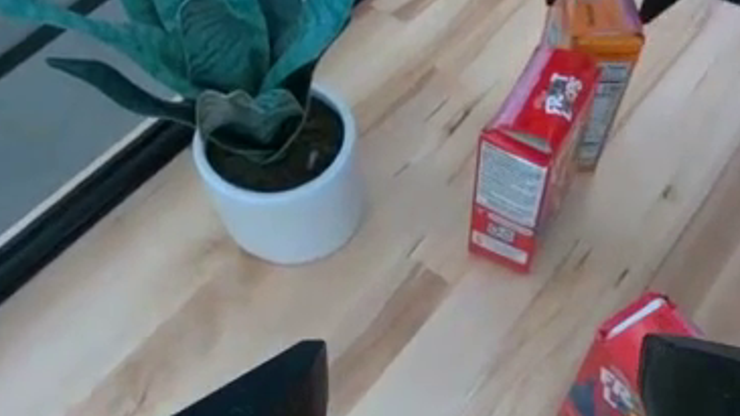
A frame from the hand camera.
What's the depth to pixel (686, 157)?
46.4 centimeters
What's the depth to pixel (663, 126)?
48.0 centimeters
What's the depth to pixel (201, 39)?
30.6 centimeters
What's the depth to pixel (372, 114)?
50.4 centimeters
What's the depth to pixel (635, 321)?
26.7 centimeters
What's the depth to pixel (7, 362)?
41.0 centimeters
